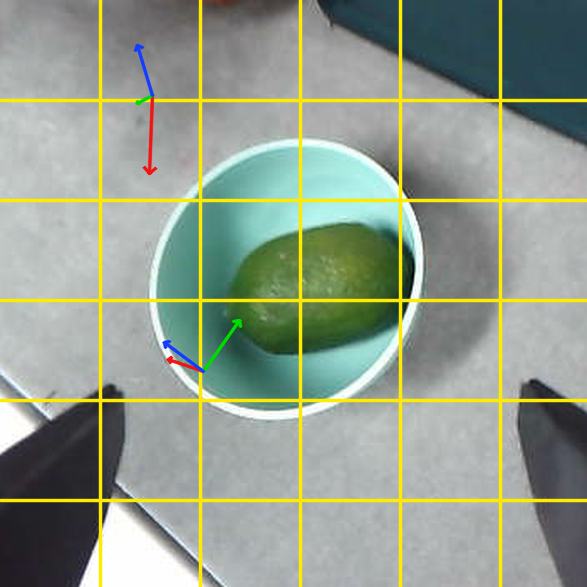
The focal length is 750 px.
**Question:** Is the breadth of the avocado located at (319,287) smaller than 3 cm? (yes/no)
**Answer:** no

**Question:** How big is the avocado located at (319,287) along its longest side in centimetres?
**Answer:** 8.3

